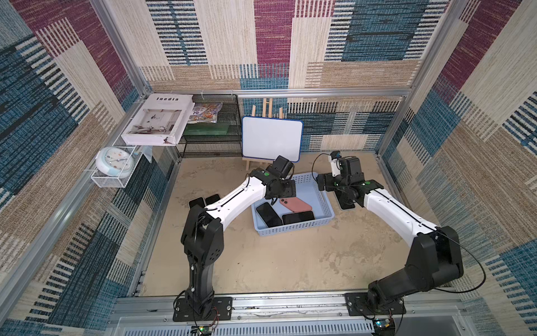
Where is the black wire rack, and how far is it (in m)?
(221, 138), 1.171 m
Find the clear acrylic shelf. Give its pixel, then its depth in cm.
(113, 182), 67.3 cm
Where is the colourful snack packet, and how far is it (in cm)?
(204, 112), 86.4 cm
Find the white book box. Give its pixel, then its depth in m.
(162, 118), 0.767 m
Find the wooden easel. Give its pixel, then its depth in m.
(248, 160), 1.105 m
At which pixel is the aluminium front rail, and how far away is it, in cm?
(424, 314), 73.3 cm
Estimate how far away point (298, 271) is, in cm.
83.5
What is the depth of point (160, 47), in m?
0.812
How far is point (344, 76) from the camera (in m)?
0.926
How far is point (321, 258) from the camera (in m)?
0.859
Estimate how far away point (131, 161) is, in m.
0.711
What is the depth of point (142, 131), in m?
0.717
